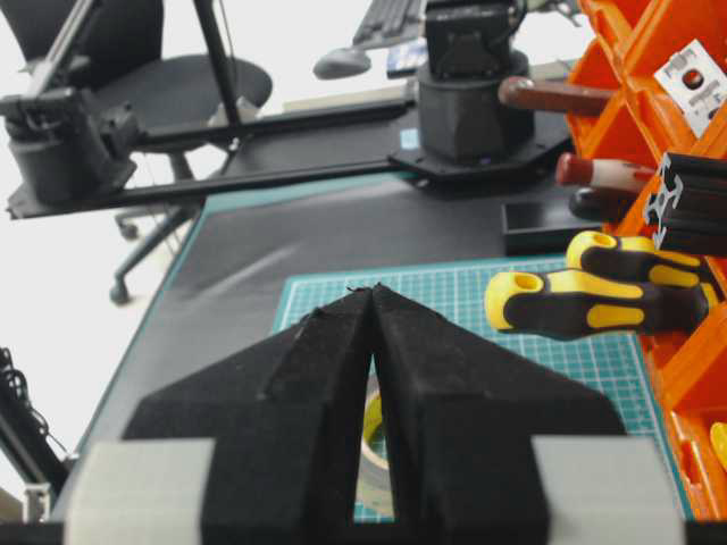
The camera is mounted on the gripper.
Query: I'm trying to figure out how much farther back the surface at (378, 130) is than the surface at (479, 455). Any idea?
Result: approx. 780 mm
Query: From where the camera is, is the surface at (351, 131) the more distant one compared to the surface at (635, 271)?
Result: yes
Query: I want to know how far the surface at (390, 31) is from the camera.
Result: approx. 1262 mm
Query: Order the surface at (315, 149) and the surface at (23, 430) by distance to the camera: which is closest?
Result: the surface at (23, 430)
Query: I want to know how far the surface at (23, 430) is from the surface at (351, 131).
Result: approx. 511 mm
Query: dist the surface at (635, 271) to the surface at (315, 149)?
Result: approx. 566 mm
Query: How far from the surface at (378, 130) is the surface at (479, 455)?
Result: approx. 804 mm
